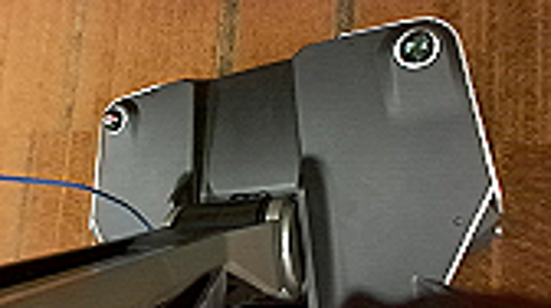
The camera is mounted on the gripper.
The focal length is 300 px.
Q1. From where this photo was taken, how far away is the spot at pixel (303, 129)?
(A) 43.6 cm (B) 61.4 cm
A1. (A) 43.6 cm

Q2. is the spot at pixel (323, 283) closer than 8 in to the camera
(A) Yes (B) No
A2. (B) No

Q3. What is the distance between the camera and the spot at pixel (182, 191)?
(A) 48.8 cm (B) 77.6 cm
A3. (A) 48.8 cm

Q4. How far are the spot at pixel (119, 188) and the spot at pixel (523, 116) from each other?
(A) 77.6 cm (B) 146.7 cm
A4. (A) 77.6 cm

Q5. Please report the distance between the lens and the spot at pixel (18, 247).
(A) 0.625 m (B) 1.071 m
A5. (B) 1.071 m

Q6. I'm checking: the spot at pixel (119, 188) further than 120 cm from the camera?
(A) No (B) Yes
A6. (A) No

